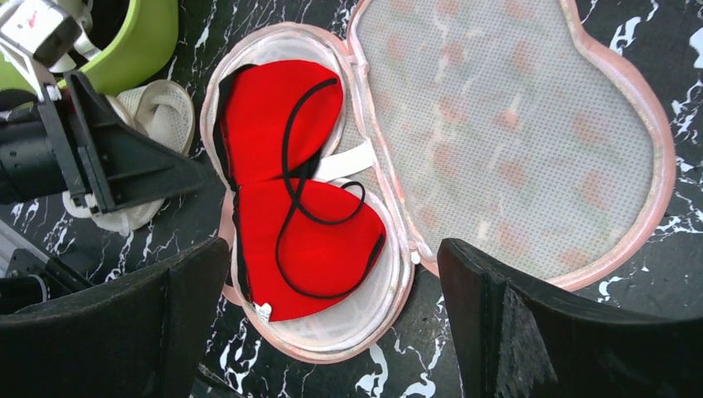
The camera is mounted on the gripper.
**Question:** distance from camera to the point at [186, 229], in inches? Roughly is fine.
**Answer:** I'd say 16 in.

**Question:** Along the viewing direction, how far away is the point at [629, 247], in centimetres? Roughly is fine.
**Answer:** Close to 24 cm.

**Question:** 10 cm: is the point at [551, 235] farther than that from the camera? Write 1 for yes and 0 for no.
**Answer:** 1

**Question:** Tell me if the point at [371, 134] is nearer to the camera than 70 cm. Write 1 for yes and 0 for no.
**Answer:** 1

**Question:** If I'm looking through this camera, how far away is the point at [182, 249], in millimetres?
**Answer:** The depth is 410 mm.

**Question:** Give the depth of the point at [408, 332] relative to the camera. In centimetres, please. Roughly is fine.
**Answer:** About 30 cm from the camera.

